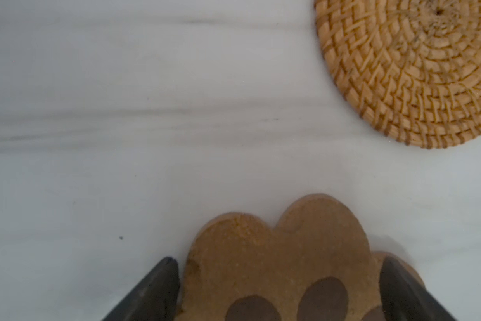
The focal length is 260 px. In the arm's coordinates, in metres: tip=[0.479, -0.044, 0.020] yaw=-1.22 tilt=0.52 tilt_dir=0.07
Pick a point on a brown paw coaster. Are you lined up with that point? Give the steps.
Brown paw coaster: pixel (281, 300)
Spot straight below the gripper: (275, 271)
Offset right in the picture ≈ 0.002 m
Offset up in the picture ≈ -0.010 m
Picture right, in the arm's axes = (cos(yaw), sin(yaw)) = (cos(-1.22), sin(-1.22)) = (0.344, -0.939)
Picture up, in the arm's axes = (-sin(yaw), cos(yaw)) = (0.939, 0.344)
Move = offset right × picture right + offset up × picture up = 0.002 × (0.344, -0.939) + (-0.010) × (0.939, 0.344) = (-0.009, -0.005) m
Goal = tip + move = (0.479, -0.044) + (-0.009, -0.005) = (0.470, -0.049) m
Distance to move = √((-0.009)² + (-0.005)²) = 0.010 m
Lined up (within 0.02 m)? 0.010 < 0.02, so yes
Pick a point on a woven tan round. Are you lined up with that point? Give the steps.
Woven tan round: pixel (426, 4)
Spot straight below the gripper: (275, 271)
Offset right in the picture ≈ 0.066 m
Offset up in the picture ≈ 0.101 m
Picture right, in the arm's axes = (cos(yaw), sin(yaw)) = (cos(-1.22), sin(-1.22)) = (0.344, -0.939)
Picture up, in the arm's axes = (-sin(yaw), cos(yaw)) = (0.939, 0.344)
Move = offset right × picture right + offset up × picture up = 0.066 × (0.344, -0.939) + 0.101 × (0.939, 0.344) = (0.118, -0.027) m
Goal = tip + move = (0.479, -0.044) + (0.118, -0.027) = (0.597, -0.071) m
Distance to move = √(0.118² + (-0.027)²) = 0.121 m
Lined up (within 0.02 m)? 0.121 ≥ 0.02, so no
